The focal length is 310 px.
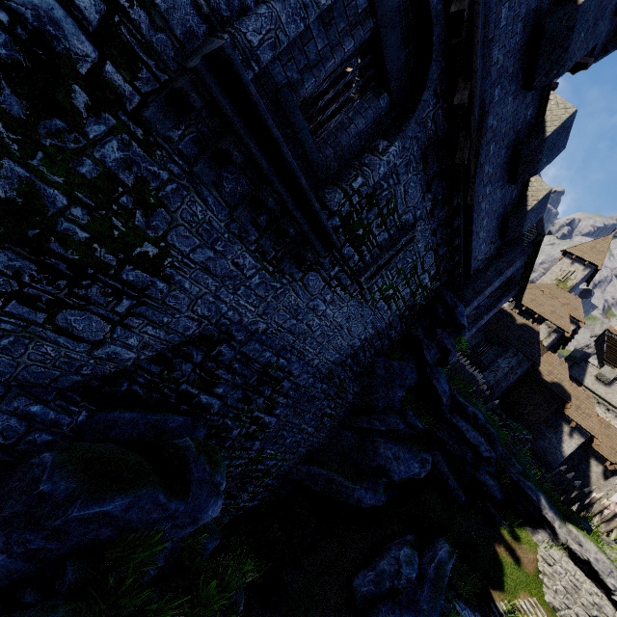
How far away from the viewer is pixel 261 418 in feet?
32.8

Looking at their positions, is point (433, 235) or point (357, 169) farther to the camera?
point (433, 235)

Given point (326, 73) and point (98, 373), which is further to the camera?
point (98, 373)

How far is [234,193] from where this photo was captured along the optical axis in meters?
5.45

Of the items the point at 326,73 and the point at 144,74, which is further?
the point at 326,73

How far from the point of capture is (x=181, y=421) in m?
7.54

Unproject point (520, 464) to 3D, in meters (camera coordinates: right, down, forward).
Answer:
(12.64, 9.30, 18.42)

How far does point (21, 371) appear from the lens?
527 cm

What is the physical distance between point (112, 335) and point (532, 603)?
2264 cm

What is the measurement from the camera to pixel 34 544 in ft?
15.1

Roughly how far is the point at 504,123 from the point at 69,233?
9.86m

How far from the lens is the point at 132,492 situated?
530cm

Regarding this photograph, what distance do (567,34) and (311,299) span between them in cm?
793

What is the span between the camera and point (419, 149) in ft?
24.1

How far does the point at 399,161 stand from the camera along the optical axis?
7.22 m

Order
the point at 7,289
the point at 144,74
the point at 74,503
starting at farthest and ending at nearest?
the point at 74,503
the point at 7,289
the point at 144,74

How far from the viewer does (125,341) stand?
6.07 meters

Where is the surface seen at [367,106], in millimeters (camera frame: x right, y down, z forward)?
(1226, -4176, 6379)

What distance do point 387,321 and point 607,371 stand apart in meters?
41.4

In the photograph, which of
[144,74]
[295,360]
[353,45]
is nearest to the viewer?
[144,74]

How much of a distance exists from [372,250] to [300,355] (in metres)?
4.02

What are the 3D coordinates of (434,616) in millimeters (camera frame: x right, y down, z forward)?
(4572, 11193, 11211)

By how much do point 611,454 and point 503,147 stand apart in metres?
31.1
